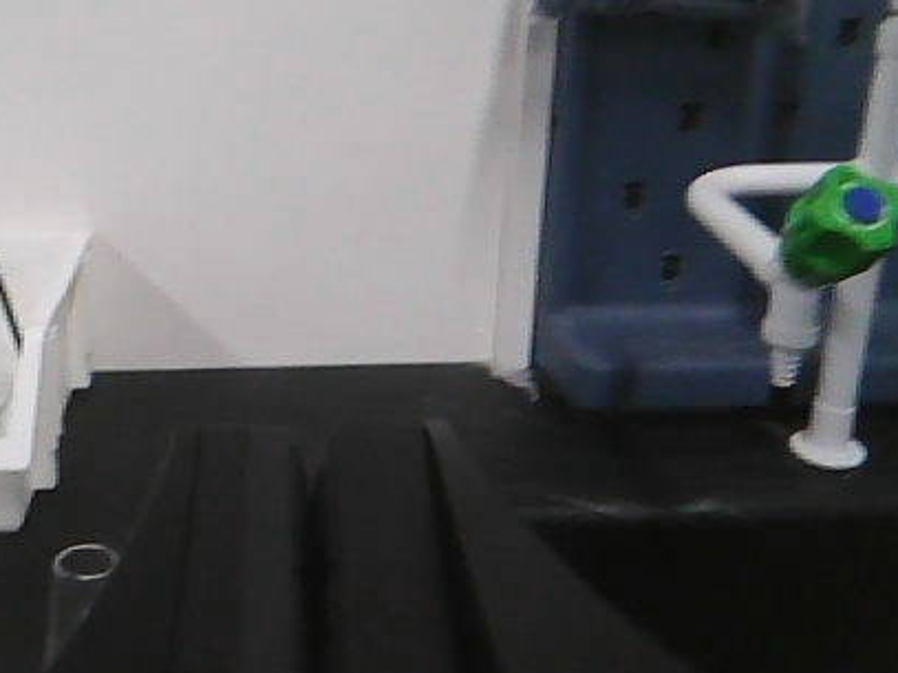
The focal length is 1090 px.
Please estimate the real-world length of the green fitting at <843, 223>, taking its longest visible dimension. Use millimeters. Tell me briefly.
Around 58 millimetres long.

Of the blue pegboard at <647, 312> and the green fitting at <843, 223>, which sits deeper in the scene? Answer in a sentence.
The blue pegboard sits farther back.

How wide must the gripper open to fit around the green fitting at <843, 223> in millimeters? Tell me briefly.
Just about 39 millimetres.

